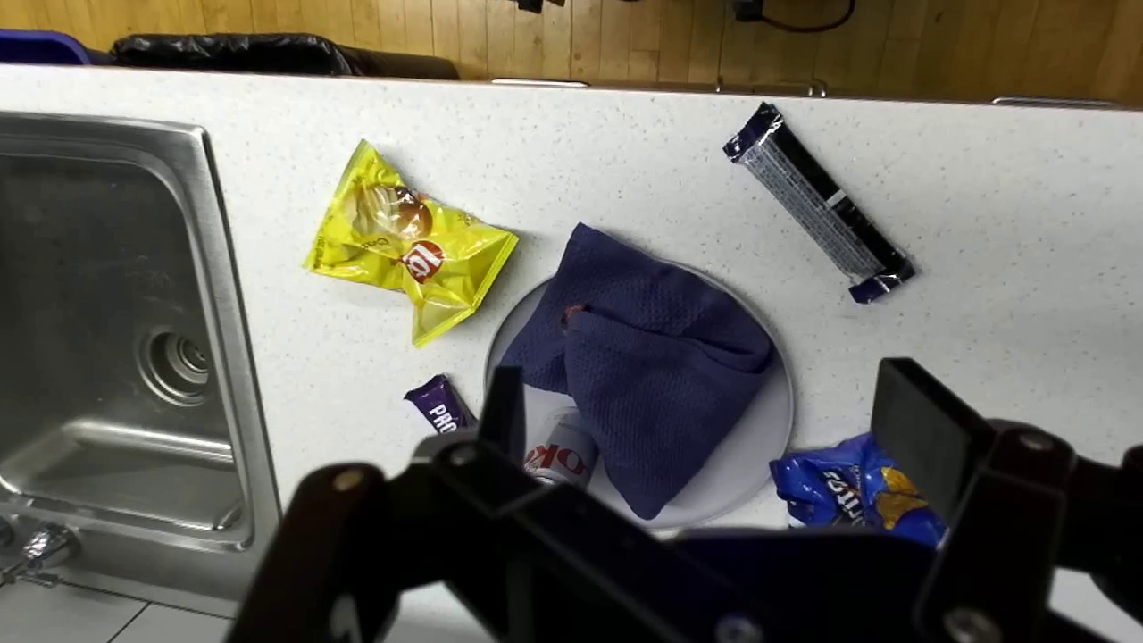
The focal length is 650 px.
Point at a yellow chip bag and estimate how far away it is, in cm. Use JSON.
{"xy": [407, 246], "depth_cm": 51.7}
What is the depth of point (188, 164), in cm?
57.4
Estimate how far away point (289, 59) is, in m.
0.892
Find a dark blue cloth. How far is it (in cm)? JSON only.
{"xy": [661, 385], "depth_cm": 52.4}
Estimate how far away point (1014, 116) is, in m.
0.434
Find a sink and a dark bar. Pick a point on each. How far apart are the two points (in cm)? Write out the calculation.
Sink: pixel (234, 356), depth ≈ 64.3 cm
Dark bar: pixel (829, 198), depth ≈ 46.0 cm
Gap across the image ≈ 53.1 cm
Depth gap = 64.3 - 46.0 = 18.3 cm
Straight-line distance = √(gap across the image² + depth gap²) = √(53.1² + 18.3²) = 56.2 cm
